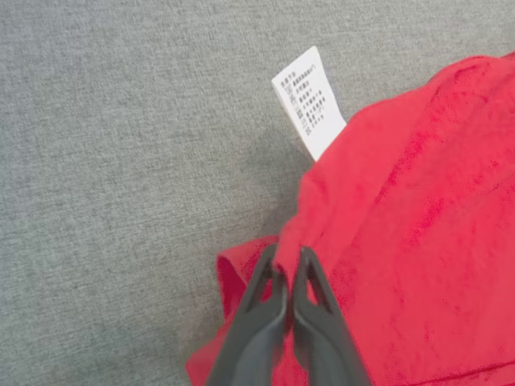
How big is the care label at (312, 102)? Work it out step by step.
True size ≈ 3.2 cm
Edge pixels: (292, 62), (332, 139)
Size in pixels = √((332 − 292)² + (139 − 62)²) = 87 px
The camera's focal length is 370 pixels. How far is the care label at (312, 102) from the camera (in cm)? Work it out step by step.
Depth = focal length × true size ÷ size in pixels = 370 × 3.2 ÷ 87 = 13.6 cm
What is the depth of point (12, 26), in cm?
15.3
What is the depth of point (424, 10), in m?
0.22
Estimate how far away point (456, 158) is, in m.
0.19
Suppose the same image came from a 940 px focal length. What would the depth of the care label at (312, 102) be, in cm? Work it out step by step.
Depth = focal length × true size ÷ size in pixels = 940 × 3.2 ÷ 87 = 34.6 cm
